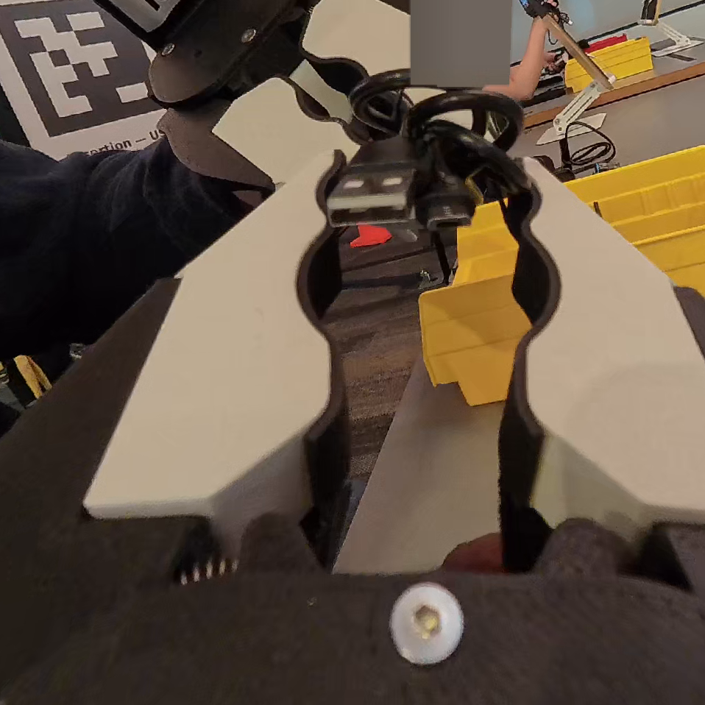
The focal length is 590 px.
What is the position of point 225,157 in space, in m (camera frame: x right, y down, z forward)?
(-0.039, -0.061, 0.179)

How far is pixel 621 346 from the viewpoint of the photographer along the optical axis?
0.261ft

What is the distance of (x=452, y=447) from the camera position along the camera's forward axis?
1.406 ft

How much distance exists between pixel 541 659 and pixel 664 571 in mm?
19

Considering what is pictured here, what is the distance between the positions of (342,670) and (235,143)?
15.9 centimetres

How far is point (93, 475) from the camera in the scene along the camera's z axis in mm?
73

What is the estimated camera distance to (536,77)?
187.9 cm

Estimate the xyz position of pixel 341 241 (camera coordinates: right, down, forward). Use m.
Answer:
(-0.057, -0.673, 3.440)

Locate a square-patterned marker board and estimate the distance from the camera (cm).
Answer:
(54, 45), 67.7 cm

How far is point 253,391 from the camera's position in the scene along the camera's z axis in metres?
0.080

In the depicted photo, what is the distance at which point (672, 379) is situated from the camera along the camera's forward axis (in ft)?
0.246

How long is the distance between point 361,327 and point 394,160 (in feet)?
8.424

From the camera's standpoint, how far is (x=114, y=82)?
2.361ft

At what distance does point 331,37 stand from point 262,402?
0.138 meters

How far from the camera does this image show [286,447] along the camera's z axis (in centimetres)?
7.3

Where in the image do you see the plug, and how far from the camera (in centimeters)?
(368, 195), 9.7 centimeters
